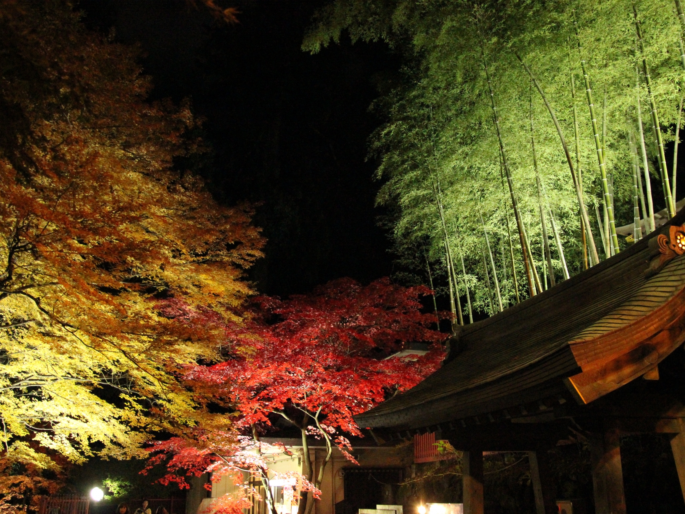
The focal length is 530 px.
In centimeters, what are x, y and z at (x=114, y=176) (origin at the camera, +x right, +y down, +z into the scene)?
(-251, -89, 587)

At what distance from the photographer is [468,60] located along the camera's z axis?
737 centimetres

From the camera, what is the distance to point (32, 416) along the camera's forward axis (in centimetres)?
718

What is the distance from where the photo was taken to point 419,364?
8786 mm

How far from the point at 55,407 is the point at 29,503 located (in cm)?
785

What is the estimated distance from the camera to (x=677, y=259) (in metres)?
3.02

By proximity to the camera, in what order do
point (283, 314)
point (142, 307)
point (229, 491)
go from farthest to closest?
point (229, 491), point (283, 314), point (142, 307)

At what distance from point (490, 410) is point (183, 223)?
544 centimetres

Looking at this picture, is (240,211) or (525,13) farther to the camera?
(240,211)

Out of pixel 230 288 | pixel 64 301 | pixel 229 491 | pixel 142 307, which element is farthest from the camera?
pixel 229 491

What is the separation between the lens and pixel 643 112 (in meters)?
7.95

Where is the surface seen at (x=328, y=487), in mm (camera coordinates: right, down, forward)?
(-308, 4947, 11373)

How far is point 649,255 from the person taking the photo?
128 inches

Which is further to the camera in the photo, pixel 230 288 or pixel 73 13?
pixel 230 288

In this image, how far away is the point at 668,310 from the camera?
272 cm

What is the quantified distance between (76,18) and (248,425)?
7235mm

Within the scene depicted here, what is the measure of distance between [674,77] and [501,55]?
209 centimetres

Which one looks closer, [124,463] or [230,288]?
[230,288]

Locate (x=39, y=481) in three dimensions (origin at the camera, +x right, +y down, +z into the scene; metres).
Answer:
(-7.25, 5.37, 12.78)

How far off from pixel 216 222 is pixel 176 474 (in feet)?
24.5

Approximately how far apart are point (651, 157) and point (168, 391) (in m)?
9.62

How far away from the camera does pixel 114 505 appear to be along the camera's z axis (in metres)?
13.9

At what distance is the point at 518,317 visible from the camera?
4840 mm
